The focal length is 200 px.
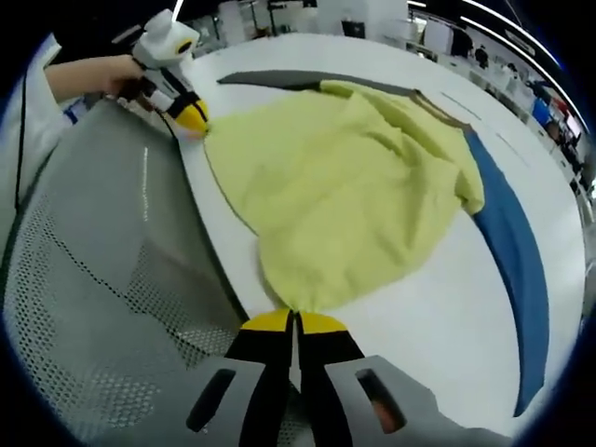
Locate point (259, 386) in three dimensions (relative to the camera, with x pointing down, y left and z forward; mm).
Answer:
(51, 11, 45)

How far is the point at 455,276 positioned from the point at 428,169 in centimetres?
9.7

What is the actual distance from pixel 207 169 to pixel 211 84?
1.303 feet

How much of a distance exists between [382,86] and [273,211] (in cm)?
34.9

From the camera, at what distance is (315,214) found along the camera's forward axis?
151 millimetres

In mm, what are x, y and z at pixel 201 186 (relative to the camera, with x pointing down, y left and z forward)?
(-40, 100, 194)

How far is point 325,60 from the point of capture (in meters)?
0.419

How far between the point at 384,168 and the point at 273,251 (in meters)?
0.129

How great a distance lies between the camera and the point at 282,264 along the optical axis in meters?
0.133

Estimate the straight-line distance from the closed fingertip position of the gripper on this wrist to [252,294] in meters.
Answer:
0.042

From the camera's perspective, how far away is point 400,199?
0.501 feet

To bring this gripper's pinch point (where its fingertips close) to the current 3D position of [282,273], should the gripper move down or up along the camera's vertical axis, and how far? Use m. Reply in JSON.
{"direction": "up", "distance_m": 0.022}

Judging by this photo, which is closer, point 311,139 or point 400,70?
point 311,139

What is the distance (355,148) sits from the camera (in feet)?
0.631

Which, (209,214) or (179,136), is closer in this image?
(209,214)

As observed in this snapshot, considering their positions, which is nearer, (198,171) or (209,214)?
(209,214)

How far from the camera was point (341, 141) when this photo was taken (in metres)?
0.196

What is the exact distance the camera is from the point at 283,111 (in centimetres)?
25.2

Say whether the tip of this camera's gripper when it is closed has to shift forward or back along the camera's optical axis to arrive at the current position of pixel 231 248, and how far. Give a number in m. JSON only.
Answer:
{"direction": "forward", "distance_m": 0.026}

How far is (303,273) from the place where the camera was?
0.129 metres

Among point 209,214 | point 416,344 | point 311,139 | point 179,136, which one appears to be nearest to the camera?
point 416,344

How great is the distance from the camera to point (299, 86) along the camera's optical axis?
0.971 ft

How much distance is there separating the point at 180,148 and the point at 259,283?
9.35 inches

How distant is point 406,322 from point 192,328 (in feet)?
0.563

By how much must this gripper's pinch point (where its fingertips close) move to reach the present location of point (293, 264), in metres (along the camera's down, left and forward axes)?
(-0.027, 0.012, 0.004)

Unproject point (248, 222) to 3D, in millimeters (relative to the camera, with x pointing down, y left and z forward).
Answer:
(-1, 39, 163)

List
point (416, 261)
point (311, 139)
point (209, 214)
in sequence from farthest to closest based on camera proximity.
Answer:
point (311, 139)
point (209, 214)
point (416, 261)
